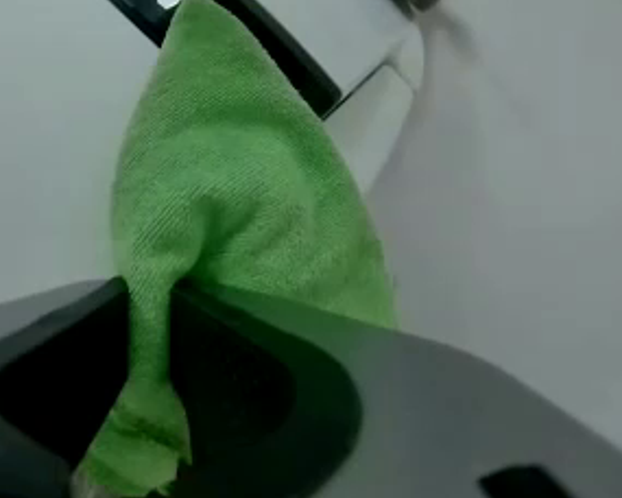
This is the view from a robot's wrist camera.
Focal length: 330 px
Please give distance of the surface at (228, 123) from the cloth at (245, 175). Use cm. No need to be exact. approx. 2 centimetres
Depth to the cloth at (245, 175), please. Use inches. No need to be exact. approx. 4 inches
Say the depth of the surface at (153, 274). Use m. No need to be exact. approx. 0.10 metres
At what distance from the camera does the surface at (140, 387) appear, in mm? approx. 107 millimetres
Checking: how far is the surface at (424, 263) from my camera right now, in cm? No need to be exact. approx. 36 centimetres
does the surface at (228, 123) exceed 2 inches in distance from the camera yep
